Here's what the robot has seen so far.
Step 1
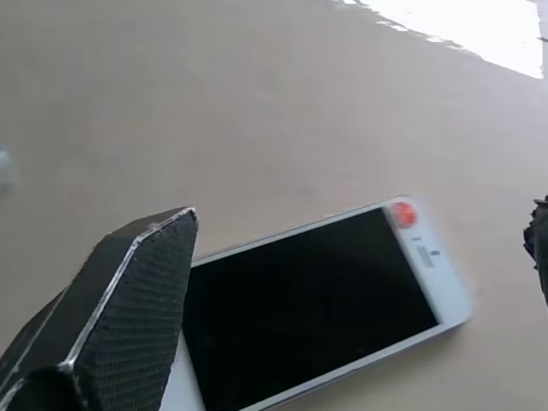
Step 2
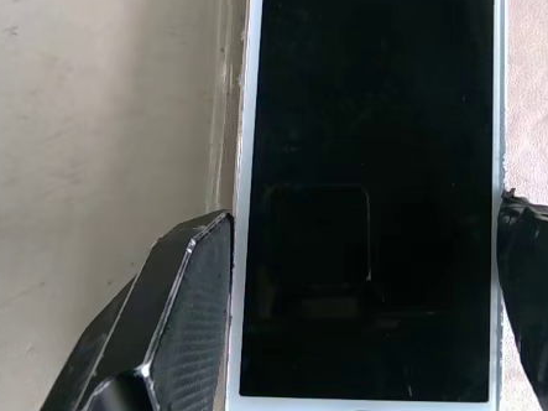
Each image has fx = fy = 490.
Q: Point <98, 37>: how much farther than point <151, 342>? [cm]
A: 5.2
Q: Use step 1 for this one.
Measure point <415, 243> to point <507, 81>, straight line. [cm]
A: 11.4
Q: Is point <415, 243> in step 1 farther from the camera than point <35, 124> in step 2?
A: Yes.
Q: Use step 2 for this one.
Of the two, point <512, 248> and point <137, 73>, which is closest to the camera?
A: point <512, 248>
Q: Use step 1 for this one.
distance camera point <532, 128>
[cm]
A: 22.4
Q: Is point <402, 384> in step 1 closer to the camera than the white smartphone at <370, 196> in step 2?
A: No.
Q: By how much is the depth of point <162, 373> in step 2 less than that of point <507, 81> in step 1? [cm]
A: 17.5
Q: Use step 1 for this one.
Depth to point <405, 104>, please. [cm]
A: 22.5
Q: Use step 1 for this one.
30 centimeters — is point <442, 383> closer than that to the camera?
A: Yes.
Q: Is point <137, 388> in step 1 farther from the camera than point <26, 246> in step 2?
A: No.
